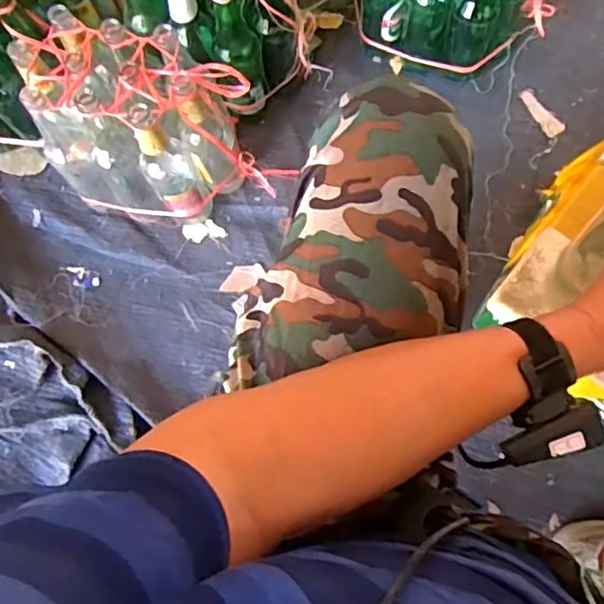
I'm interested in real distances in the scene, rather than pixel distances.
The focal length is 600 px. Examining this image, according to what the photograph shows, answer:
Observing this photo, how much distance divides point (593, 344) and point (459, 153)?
162mm

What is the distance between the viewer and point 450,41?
90.2cm

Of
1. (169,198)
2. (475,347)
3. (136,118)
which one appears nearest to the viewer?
(475,347)

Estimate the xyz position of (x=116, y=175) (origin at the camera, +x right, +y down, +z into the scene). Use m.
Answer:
(-0.268, -0.185, 0.874)

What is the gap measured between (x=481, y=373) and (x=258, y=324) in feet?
0.55

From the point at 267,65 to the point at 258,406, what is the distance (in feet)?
2.23

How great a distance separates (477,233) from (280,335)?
22.19 inches

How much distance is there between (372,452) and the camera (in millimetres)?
363

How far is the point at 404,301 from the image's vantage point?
431mm

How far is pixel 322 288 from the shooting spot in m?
0.42

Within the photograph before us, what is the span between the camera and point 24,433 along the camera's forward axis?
896 millimetres

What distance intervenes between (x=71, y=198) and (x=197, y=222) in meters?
0.21

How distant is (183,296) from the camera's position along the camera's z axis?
0.94 meters

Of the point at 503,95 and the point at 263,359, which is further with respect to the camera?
the point at 503,95

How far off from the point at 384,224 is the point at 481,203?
0.54 meters

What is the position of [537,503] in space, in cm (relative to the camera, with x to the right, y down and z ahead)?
(33.1, 28.0, 85.0)

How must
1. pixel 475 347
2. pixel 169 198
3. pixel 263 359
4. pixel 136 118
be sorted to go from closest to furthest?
pixel 475 347
pixel 263 359
pixel 136 118
pixel 169 198

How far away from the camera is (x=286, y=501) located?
342mm

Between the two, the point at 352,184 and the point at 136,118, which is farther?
the point at 136,118

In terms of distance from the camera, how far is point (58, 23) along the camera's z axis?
2.467 ft

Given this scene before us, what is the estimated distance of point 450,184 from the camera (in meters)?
0.42

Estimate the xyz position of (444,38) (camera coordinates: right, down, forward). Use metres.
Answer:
(0.223, -0.414, 0.899)

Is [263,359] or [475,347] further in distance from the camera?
[263,359]
